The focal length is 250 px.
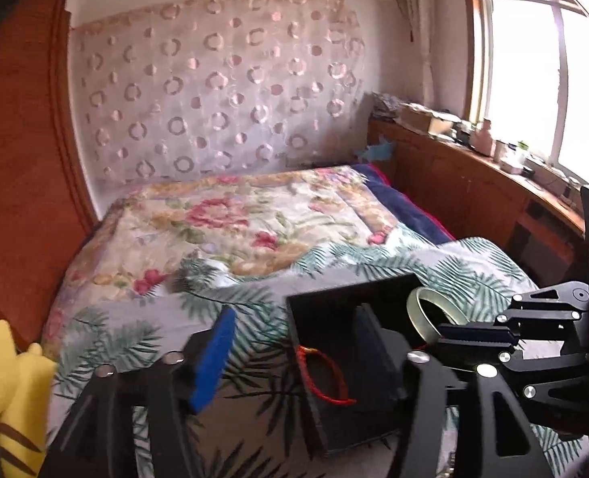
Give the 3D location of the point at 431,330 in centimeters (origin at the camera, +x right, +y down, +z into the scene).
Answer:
(8.5, 5.6, 13.0)

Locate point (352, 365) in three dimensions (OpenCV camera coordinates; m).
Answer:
(0.051, 0.111, 0.194)

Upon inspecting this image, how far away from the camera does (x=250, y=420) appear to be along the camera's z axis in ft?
0.513

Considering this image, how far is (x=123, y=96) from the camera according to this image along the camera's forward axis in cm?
128.4

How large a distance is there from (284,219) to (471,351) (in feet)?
2.835

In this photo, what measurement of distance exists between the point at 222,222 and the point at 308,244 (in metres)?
0.351

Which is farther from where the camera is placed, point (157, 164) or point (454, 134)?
point (157, 164)

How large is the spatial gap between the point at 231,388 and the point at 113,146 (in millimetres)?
2067

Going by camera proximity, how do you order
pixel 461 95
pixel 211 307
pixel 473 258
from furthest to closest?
1. pixel 461 95
2. pixel 473 258
3. pixel 211 307

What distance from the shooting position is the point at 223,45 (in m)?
1.331

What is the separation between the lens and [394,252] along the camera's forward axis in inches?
28.92

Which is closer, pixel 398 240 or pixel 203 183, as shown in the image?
pixel 398 240

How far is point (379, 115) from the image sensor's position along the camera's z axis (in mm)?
1878

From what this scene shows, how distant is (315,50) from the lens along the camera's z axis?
4.942 ft

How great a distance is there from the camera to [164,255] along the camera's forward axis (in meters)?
0.750

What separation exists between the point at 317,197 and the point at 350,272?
0.842 m

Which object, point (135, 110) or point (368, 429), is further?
point (135, 110)

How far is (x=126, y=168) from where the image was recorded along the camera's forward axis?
160.2 centimetres

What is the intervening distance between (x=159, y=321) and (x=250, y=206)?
84.4cm

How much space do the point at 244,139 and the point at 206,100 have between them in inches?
17.64

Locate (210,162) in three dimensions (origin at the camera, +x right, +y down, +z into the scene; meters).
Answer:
(-0.664, -0.611, 1.827)

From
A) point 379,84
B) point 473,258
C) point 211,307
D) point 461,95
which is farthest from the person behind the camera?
point 379,84

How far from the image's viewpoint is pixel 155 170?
170.6 cm
